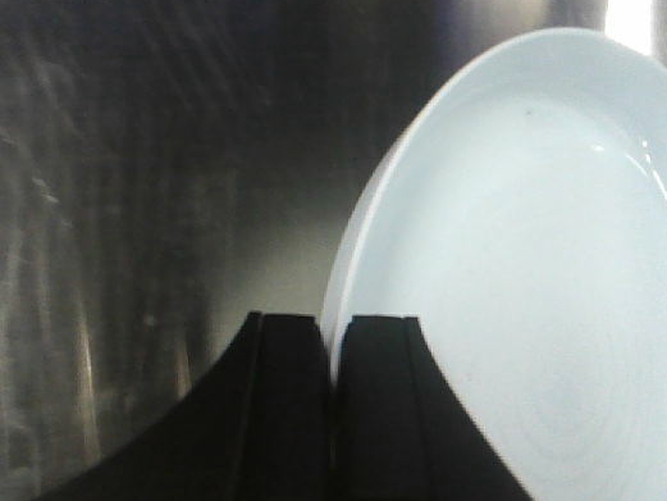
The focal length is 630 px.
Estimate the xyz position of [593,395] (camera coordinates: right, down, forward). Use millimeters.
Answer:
(70, 39, 177)

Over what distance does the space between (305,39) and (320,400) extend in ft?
0.68

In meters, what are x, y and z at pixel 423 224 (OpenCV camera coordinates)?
(0.021, -0.006, 0.148)

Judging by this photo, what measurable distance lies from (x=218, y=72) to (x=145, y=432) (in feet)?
0.64

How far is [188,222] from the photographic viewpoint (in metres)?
0.23

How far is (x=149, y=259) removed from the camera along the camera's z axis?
0.23 m

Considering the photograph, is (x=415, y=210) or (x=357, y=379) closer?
(x=357, y=379)

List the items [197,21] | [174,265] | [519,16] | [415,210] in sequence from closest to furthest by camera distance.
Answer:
[415,210] → [174,265] → [197,21] → [519,16]

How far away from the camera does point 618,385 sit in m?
0.18

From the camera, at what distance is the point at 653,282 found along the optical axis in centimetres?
19.0

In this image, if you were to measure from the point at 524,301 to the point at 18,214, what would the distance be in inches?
6.65

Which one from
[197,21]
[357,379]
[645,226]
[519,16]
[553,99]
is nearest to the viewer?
[357,379]

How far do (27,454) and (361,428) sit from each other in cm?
16.5

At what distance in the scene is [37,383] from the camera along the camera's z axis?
0.21m

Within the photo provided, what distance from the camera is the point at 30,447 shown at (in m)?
0.21

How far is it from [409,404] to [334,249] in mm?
163

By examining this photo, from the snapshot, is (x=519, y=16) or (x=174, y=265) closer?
(x=174, y=265)

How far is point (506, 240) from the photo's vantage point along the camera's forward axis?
16.3 centimetres

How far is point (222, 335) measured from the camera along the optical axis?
23.1 cm

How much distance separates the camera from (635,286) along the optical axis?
187 millimetres

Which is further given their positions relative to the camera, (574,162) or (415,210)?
(574,162)

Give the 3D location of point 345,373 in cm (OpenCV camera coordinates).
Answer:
(0.2, 1.9, 9.7)

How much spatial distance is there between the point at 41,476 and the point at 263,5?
195mm
